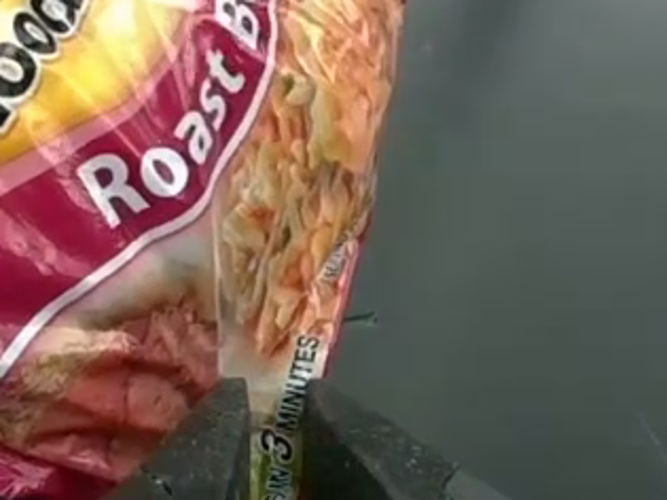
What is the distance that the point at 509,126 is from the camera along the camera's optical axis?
0.15 metres

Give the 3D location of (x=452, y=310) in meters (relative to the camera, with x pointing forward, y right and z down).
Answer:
(0.126, 0.020, 0.011)

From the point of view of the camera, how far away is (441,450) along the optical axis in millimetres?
112

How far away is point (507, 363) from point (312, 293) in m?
0.04

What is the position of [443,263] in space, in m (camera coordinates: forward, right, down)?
(0.131, 0.019, 0.003)

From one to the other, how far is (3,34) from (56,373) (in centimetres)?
4.6

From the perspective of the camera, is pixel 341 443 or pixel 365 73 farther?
pixel 365 73

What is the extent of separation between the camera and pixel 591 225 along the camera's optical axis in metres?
0.14

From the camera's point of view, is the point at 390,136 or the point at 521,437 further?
the point at 390,136

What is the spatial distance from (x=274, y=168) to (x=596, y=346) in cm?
6.6

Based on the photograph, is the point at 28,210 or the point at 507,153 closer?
the point at 28,210

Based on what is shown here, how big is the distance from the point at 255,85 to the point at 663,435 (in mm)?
89

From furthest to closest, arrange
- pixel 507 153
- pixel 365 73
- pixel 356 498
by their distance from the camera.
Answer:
1. pixel 507 153
2. pixel 365 73
3. pixel 356 498

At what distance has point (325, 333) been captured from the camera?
0.369 ft

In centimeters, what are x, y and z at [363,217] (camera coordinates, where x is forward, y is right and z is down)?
(12.4, 0.5, -0.6)

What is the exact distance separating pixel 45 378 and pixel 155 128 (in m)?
0.04

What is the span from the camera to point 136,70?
3.68 inches

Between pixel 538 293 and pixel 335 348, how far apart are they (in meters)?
0.04

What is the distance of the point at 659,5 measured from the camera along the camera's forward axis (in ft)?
0.62

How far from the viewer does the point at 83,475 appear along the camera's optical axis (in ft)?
0.28

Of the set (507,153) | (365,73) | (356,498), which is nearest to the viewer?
(356,498)

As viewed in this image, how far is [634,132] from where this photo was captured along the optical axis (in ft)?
0.53

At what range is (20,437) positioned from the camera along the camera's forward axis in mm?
81
